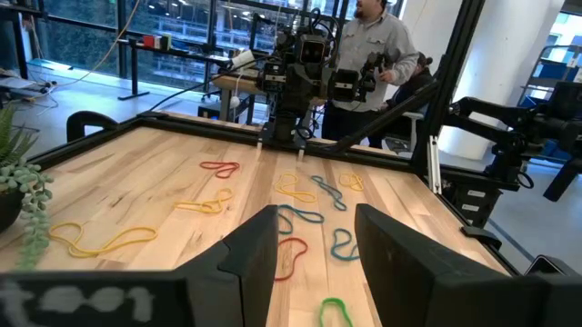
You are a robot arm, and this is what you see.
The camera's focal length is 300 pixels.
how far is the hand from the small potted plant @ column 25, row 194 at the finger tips Distance is 37.2 cm.
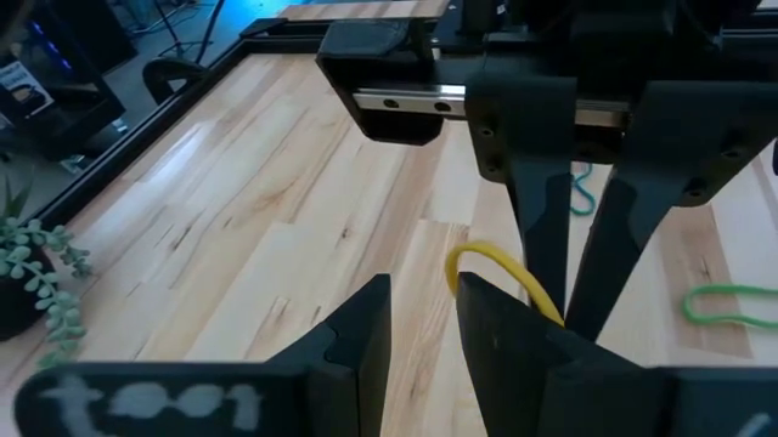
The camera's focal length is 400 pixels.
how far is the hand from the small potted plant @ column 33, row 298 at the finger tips Distance is 35.2 cm.
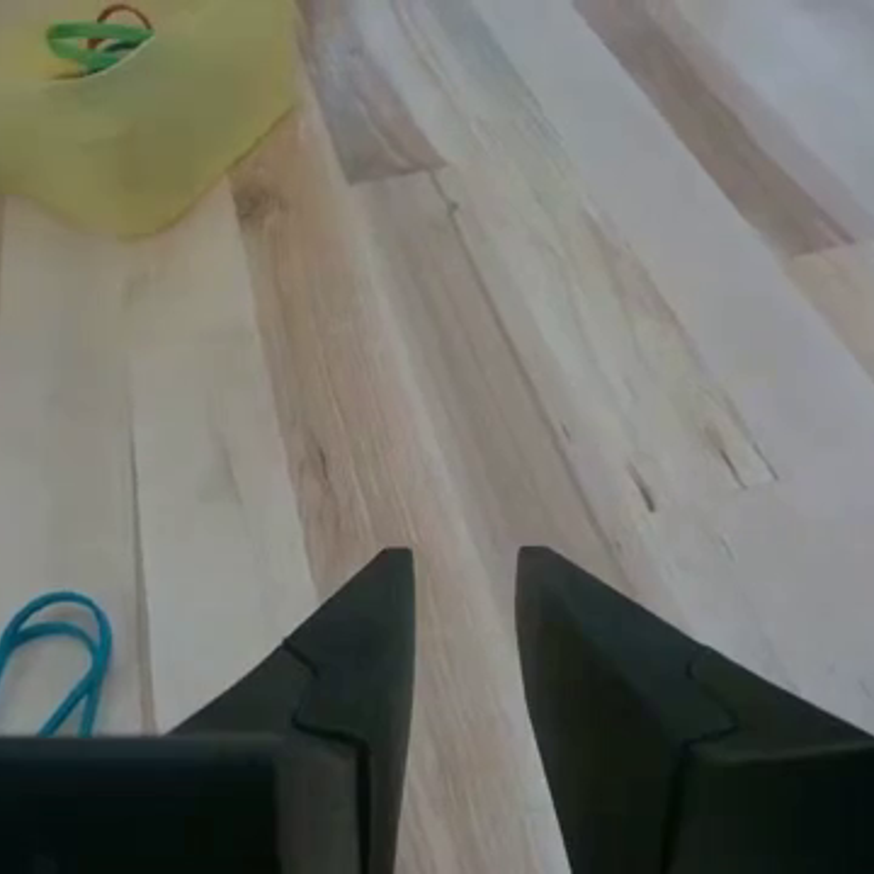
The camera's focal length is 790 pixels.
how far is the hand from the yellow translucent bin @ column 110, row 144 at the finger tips Distance is 23.0 cm.
